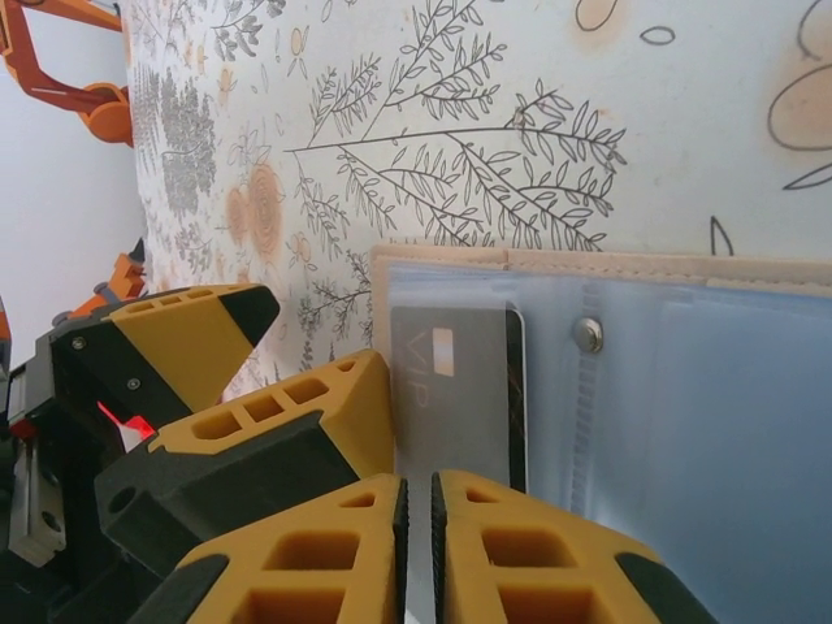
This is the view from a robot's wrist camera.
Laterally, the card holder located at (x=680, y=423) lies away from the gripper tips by 4.5 centimetres to the right.
